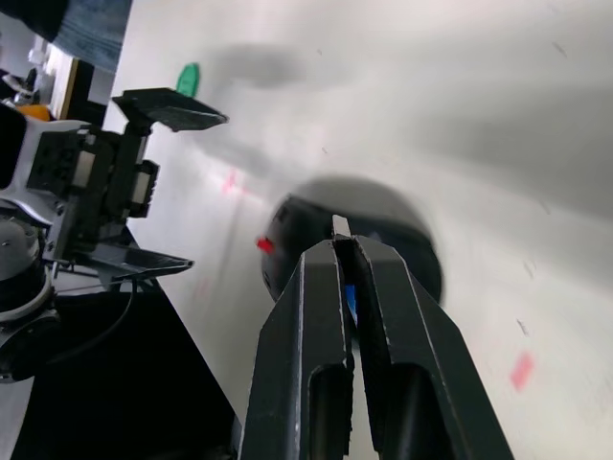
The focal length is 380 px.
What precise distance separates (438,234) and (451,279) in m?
0.019

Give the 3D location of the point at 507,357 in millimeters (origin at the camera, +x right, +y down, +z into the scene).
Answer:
(70, 46, 130)

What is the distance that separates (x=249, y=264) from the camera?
0.839 feet

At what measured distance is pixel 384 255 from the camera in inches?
3.19

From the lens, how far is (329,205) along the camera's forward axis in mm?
205

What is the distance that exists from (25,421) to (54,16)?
0.873 m

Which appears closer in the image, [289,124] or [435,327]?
[435,327]

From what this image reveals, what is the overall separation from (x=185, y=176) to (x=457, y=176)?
26.6cm

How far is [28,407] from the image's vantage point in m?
0.347

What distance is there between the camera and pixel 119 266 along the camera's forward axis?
0.187 metres

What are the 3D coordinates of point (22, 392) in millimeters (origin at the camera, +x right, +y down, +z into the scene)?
(-267, 158, 353)

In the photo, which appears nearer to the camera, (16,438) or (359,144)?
(359,144)

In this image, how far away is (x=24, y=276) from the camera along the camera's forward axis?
0.305 metres

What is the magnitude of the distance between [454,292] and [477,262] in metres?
0.015

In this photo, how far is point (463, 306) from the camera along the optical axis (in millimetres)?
144

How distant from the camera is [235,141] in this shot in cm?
29.0

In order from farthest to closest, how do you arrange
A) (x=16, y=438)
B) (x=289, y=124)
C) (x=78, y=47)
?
(x=78, y=47) → (x=16, y=438) → (x=289, y=124)

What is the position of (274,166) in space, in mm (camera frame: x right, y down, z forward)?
(-20, -39, 248)

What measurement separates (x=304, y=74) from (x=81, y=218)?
0.512ft

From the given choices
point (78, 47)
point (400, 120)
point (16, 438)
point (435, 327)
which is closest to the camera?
point (435, 327)

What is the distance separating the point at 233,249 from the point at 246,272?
0.083 ft

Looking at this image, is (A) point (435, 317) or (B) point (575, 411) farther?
(B) point (575, 411)

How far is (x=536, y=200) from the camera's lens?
129mm
